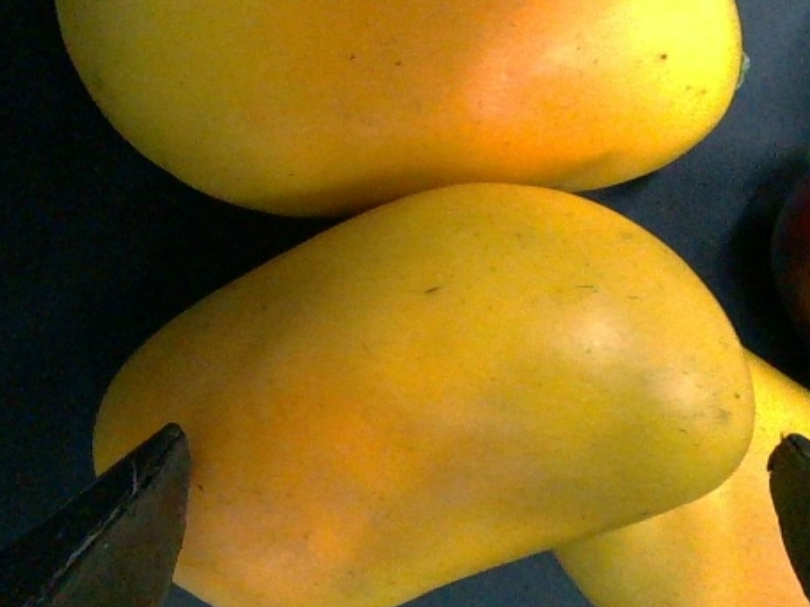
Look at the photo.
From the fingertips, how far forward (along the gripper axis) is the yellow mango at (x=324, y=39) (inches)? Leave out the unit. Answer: 1.2
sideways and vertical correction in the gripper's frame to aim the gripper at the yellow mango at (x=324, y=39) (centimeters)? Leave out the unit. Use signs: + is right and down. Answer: -2.2, -5.1
